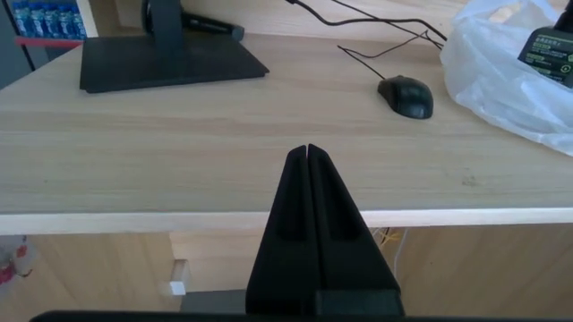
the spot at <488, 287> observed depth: 566 mm
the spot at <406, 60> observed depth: 495 mm
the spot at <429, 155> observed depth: 274 mm
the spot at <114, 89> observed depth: 314 mm
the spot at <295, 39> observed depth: 530 mm
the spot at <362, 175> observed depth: 240 mm
